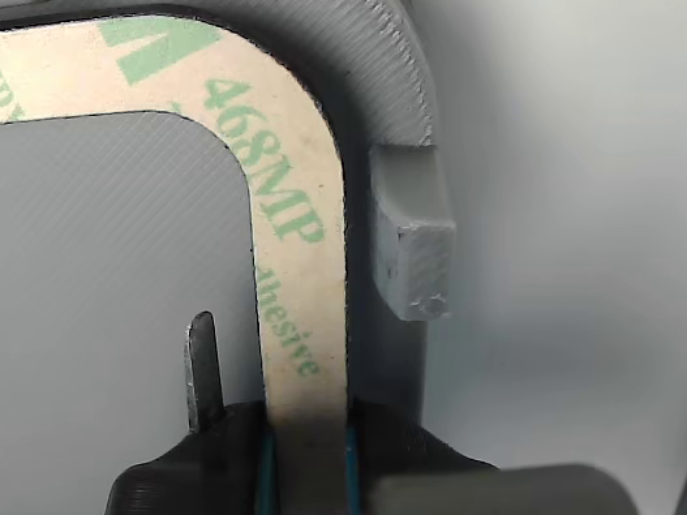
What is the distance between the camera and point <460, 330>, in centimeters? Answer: ~18.2 centimeters
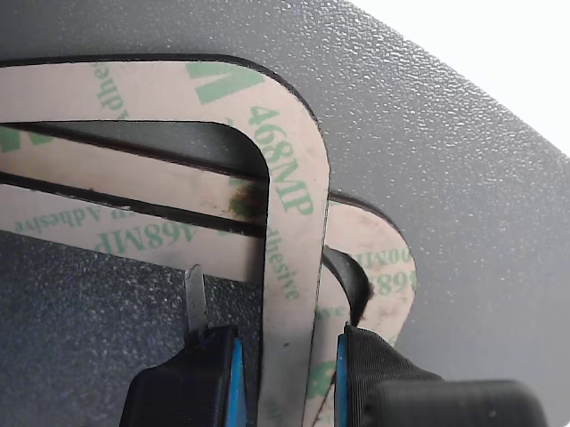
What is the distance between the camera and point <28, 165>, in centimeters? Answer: ~12.1 centimeters
